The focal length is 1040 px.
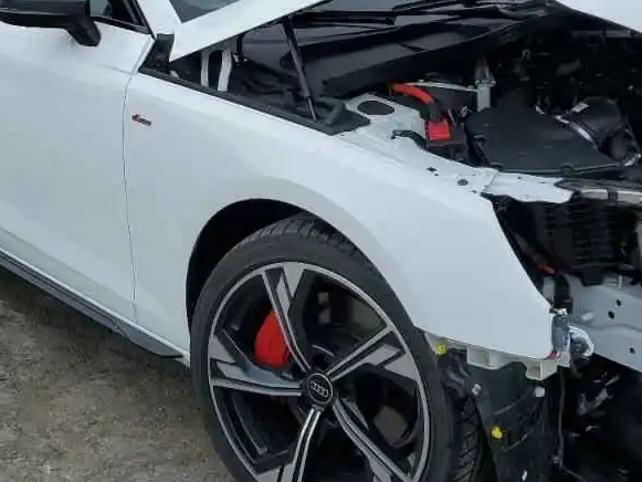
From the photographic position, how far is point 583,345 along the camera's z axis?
2214mm

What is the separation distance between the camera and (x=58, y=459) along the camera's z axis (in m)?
3.15

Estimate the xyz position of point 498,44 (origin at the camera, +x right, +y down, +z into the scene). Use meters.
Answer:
(0.48, -0.53, 2.75)

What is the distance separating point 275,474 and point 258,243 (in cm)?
62

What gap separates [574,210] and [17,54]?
1.82 m

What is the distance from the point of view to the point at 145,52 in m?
2.85

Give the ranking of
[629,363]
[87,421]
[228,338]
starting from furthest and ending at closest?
[87,421]
[228,338]
[629,363]

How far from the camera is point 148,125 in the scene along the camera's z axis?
2784 mm

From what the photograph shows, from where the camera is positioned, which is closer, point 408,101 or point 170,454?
point 408,101

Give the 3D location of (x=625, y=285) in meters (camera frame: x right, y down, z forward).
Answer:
(0.70, 0.10, 2.36)

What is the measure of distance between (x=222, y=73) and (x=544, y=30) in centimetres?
89

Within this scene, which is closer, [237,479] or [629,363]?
[629,363]

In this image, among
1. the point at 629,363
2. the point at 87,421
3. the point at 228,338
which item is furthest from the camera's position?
the point at 87,421

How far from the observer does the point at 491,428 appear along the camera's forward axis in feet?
7.54

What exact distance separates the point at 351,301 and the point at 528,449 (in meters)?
0.56

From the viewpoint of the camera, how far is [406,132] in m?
2.50

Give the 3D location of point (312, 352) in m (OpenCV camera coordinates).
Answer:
(-0.02, 0.28, 2.64)

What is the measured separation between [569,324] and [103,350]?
2.01 m

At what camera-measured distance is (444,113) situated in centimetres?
255

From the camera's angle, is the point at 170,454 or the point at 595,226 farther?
the point at 170,454

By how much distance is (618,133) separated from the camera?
8.66 ft

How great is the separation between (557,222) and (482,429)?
0.49 meters

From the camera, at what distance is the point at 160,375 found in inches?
142
